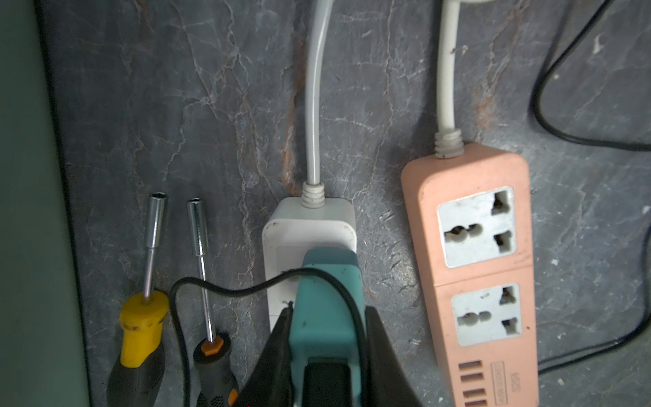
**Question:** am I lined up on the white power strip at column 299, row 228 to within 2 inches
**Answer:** Yes.

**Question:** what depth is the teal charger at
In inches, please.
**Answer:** 3.1

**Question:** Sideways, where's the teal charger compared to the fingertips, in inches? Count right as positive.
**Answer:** -0.1

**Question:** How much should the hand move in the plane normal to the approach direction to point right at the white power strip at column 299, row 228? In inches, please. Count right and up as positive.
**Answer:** -0.6, 0.8

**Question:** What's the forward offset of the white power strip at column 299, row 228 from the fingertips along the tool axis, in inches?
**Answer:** 1.5

